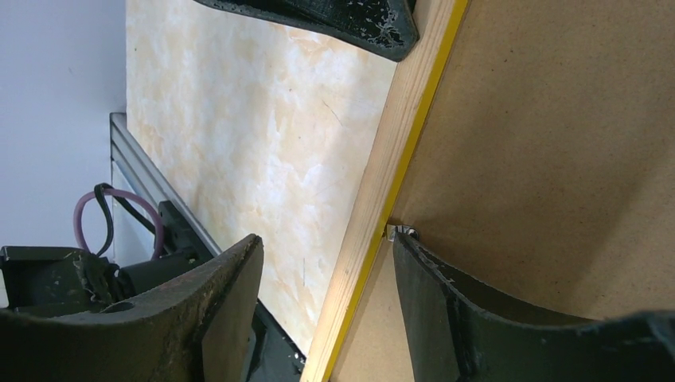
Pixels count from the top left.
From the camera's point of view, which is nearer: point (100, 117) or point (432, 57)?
point (432, 57)

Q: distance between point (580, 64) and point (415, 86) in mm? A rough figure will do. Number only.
52

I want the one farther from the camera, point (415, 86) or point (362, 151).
point (362, 151)

